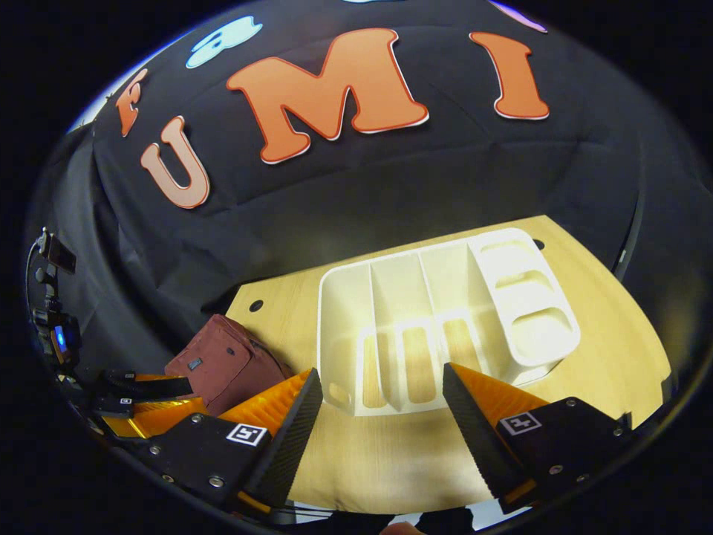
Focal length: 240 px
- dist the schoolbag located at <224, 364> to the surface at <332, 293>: 12.4 in.
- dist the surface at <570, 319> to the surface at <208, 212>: 32.2 in.
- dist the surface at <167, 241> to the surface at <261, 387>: 26.8 in.
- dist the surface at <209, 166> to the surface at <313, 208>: 12.2 in.
